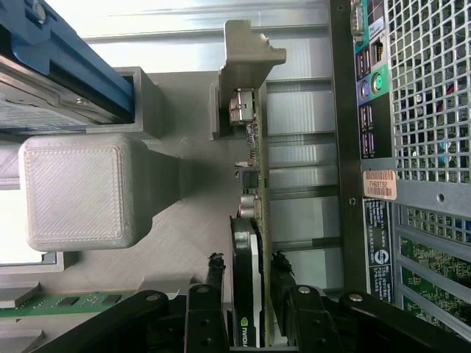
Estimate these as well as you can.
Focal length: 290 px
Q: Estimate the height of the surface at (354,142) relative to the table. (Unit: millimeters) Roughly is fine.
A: 19 mm
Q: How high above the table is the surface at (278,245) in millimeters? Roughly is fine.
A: 0 mm
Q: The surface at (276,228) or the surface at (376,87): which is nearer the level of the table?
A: the surface at (276,228)
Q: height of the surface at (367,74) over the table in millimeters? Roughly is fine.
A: 34 mm
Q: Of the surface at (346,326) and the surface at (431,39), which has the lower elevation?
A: the surface at (431,39)
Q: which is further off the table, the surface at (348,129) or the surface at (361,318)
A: the surface at (361,318)
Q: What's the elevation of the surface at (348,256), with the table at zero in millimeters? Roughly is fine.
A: 15 mm
